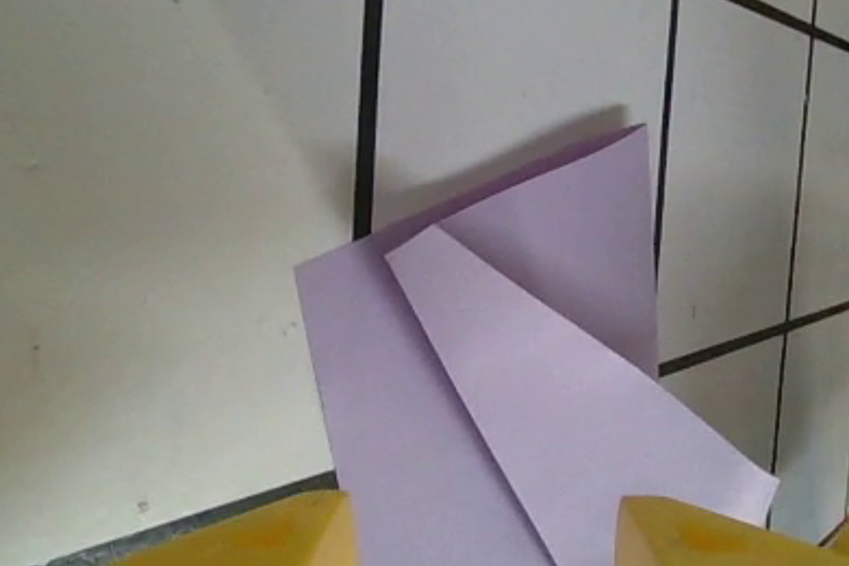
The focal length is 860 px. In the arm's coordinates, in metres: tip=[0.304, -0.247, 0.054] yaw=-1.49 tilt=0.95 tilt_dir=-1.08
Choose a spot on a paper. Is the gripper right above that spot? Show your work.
Paper: pixel (485, 343)
Where the gripper would land: (234, 443)
Offset right in the picture ≈ 0.053 m
Offset up in the picture ≈ 0.004 m
Picture right, in the arm's axes = (cos(yaw), sin(yaw)) = (cos(-1.49), sin(-1.49)) = (0.081, -0.997)
Picture up, in the arm's axes = (-sin(yaw), cos(yaw)) = (0.997, 0.081)
Move = offset right × picture right + offset up × picture up = 0.053 × (0.081, -0.997) + 0.004 × (0.997, 0.081) = (0.008, -0.053) m
New position = tip + move = (0.304, -0.247) + (0.008, -0.053) = (0.312, -0.300) m
Distance to move = √(0.008² + (-0.053)²) = 0.054 m
Lined up (within 0.02 m)? 0.054 ≥ 0.02, so no
